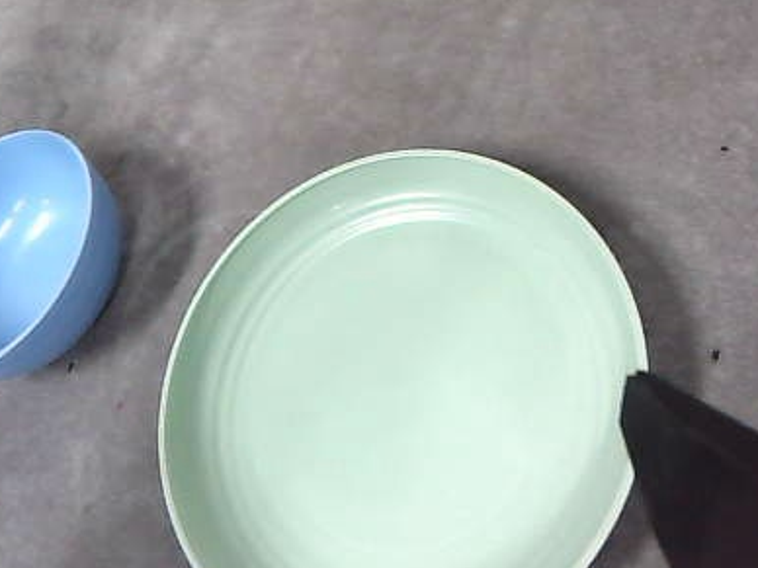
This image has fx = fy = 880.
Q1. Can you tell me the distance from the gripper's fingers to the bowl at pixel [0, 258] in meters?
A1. 0.418 m

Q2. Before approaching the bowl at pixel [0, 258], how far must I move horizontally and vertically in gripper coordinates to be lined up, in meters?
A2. Left 0.170 m and down 0.147 m

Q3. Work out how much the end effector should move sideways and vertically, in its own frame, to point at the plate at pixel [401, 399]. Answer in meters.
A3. Right 0.041 m and down 0.133 m

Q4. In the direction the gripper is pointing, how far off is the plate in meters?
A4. 0.194 m

